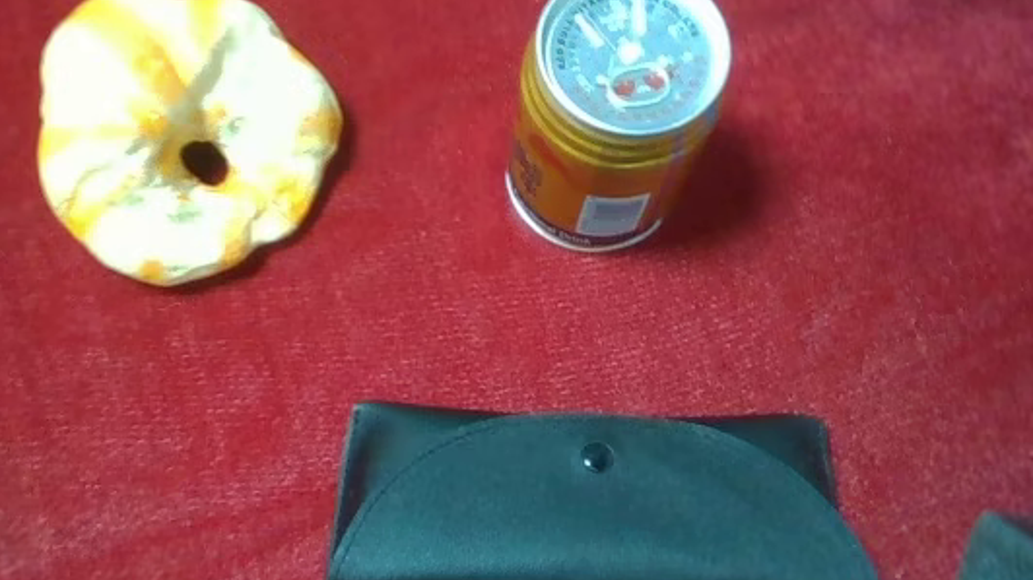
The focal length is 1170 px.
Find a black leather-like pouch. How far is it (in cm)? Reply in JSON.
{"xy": [478, 518], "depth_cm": 36.3}
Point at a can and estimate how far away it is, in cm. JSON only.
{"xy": [626, 66], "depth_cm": 35.7}
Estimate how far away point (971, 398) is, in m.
0.41
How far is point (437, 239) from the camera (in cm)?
42.8
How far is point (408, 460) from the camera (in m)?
0.37
